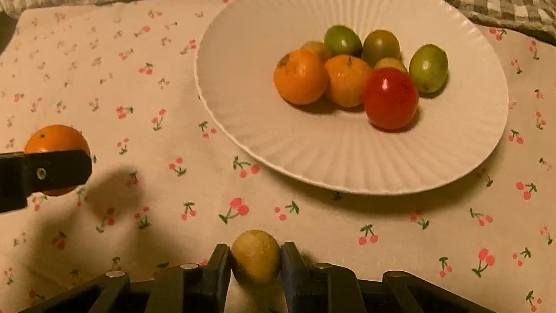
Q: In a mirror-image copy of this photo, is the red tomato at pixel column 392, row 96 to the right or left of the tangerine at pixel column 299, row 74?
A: left
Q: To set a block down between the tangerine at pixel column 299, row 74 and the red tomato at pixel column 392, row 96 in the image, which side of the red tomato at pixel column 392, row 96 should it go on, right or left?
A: left
